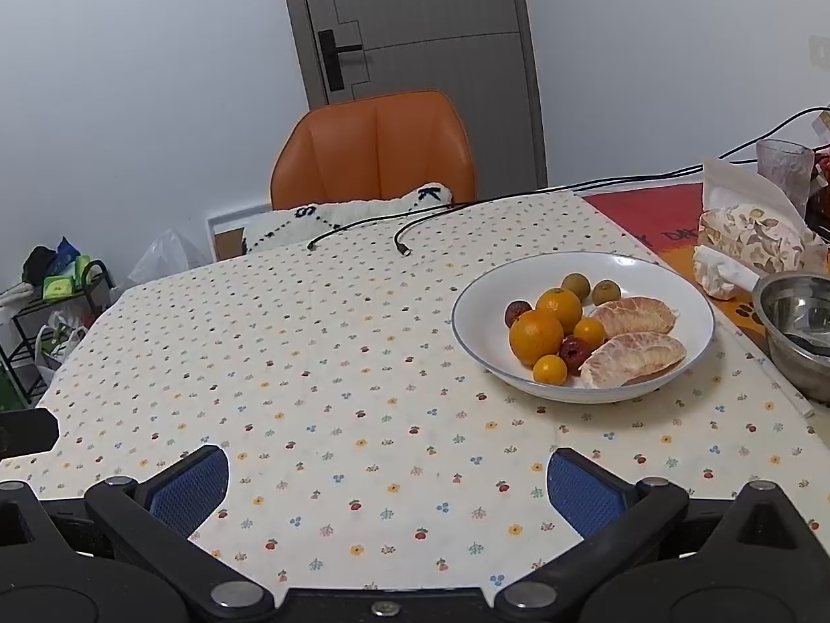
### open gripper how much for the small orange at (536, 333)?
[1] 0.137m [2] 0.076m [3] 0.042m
3

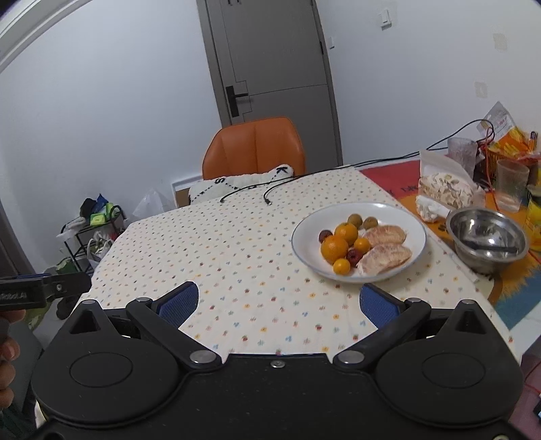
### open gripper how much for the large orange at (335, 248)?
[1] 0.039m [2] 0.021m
1

